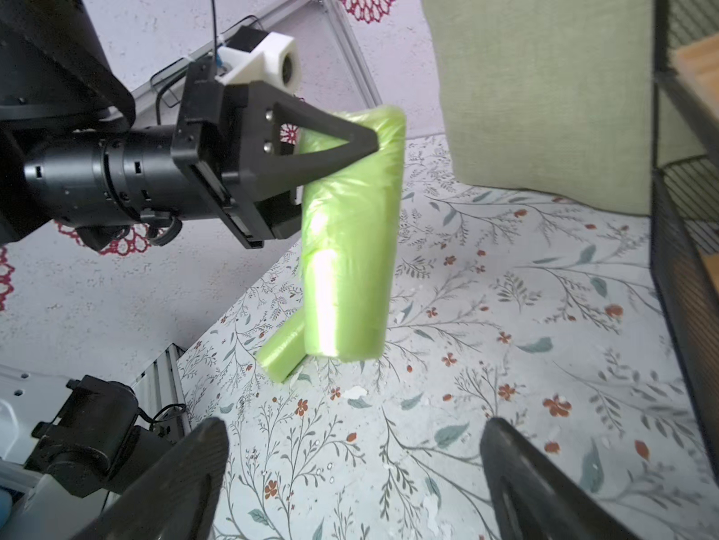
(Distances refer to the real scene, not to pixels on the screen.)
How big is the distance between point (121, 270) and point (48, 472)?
1.254ft

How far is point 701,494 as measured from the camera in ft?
0.577

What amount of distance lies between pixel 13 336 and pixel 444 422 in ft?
2.355

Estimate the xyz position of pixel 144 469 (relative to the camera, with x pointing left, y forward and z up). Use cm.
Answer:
(24.6, 34.2, -21.2)

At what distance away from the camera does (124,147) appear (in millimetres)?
164

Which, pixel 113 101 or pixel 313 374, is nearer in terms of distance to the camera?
pixel 113 101

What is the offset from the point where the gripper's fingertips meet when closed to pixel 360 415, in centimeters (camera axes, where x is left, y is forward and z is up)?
(-0.2, 21.7, -9.0)

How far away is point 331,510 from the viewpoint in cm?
26.5

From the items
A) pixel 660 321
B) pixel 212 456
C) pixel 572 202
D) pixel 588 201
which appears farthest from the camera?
pixel 572 202

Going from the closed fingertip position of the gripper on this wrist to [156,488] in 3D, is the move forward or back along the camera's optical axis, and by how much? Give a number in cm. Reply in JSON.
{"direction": "back", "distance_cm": 2.8}

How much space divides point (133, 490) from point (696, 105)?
0.259 m

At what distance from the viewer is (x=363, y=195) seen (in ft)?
0.577

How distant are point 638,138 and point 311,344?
315mm

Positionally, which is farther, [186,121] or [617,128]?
[617,128]

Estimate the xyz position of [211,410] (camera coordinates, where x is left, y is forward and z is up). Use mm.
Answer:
(217, 439, -191)

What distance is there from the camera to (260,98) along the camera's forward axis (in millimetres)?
163

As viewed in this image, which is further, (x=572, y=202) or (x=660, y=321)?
(x=572, y=202)

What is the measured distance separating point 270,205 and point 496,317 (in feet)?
0.808

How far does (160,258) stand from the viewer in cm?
61.4

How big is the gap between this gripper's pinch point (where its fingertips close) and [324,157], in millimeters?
130

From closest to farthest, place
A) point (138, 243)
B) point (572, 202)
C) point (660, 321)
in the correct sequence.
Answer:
1. point (660, 321)
2. point (572, 202)
3. point (138, 243)

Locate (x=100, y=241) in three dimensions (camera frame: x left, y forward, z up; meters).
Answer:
(0.178, 0.202, 0.018)

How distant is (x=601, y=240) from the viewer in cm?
31.2

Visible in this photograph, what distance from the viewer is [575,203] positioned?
0.366 meters

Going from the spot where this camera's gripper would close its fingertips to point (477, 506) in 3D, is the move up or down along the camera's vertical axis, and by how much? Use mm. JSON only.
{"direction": "down", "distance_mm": 108}

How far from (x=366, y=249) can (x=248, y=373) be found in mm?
363

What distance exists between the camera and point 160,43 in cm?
53.8
